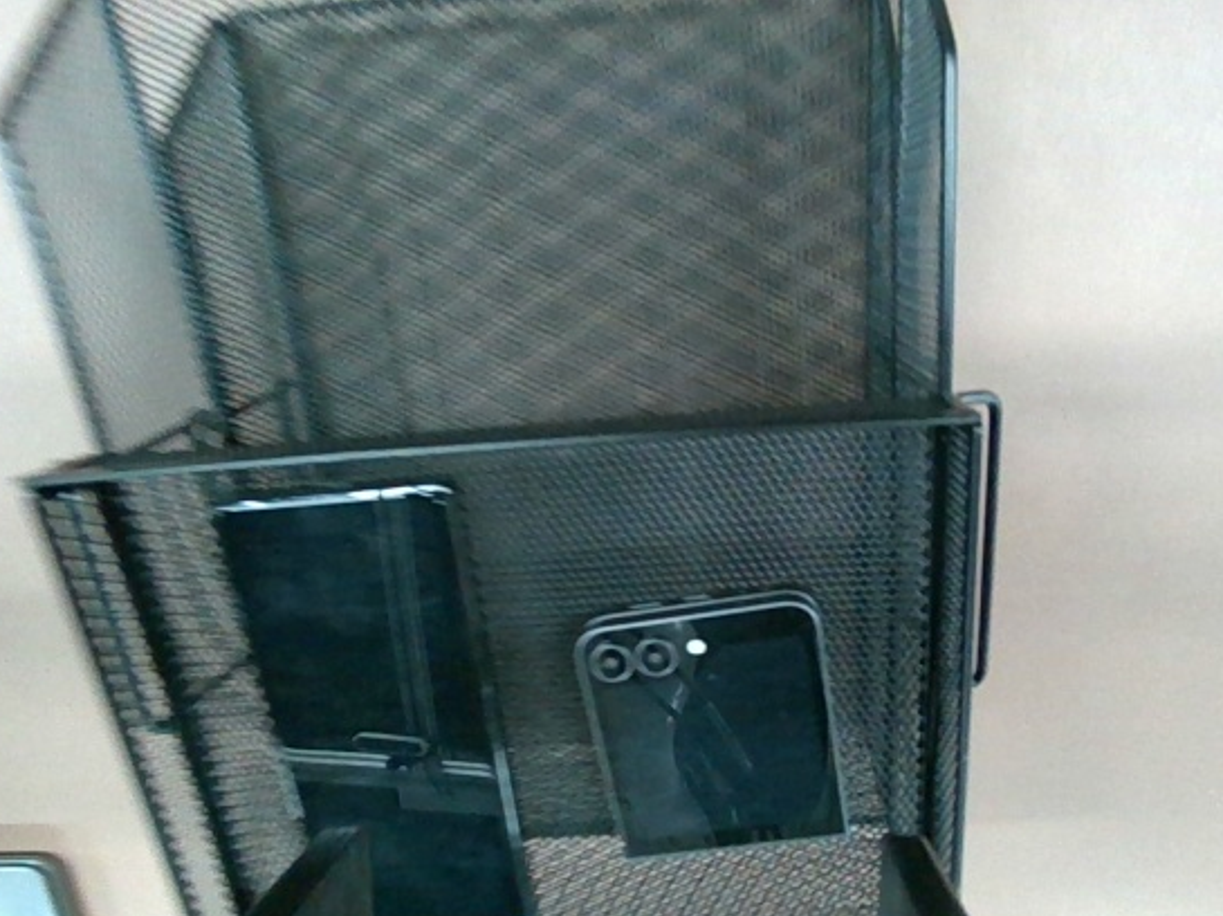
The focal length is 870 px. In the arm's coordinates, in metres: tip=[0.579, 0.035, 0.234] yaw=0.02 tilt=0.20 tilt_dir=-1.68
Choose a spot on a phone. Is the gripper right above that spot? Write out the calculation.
Phone: at (707, 692)
Where the gripper would land: (659, 631)
Offset right in the image ≈ 0.015 m
Offset up in the image ≈ -0.020 m
Image right, in the arm's axes = (cos(yaw), sin(yaw)) = (cos(0.02), sin(0.02)) = (1.000, 0.020)
Image up, in the arm's axes = (-sin(yaw), cos(yaw)) = (-0.020, 1.000)
Move = offset right × image right + offset up × image up = 0.015 × (1.000, 0.020) + (-0.020) × (-0.020, 1.000) = (0.015, -0.020) m
New position = tip + move = (0.579, 0.035) + (0.015, -0.020) = (0.594, 0.015) m
Length of the move = √(0.015² + (-0.020)²) = 0.025 m
Lined up (within 0.02 m)? 0.025 ≥ 0.02, so no
